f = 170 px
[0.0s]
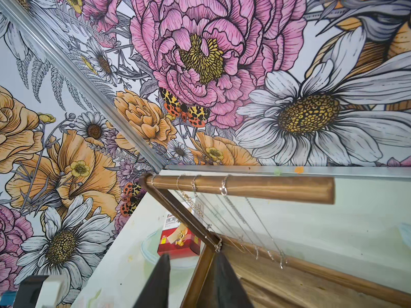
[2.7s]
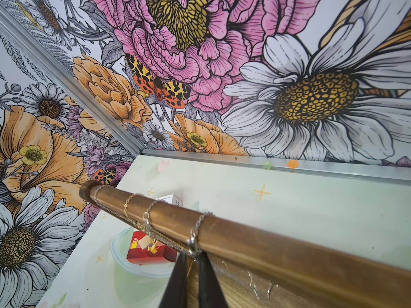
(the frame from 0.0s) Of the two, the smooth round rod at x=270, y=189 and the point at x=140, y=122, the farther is the point at x=140, y=122.
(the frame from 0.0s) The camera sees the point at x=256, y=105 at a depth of 38.2cm.
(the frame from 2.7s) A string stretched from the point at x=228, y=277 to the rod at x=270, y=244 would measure 26.8cm.
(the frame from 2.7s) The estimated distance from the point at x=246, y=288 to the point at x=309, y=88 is 29.5cm.
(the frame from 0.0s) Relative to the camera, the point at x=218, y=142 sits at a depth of 53.0cm.
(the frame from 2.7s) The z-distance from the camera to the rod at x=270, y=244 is 7.4cm.
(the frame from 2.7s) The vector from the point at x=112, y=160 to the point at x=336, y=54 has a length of 70.6cm.
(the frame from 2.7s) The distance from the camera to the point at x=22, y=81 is 45.8cm.
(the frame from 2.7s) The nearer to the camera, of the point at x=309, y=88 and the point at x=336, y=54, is the point at x=336, y=54.
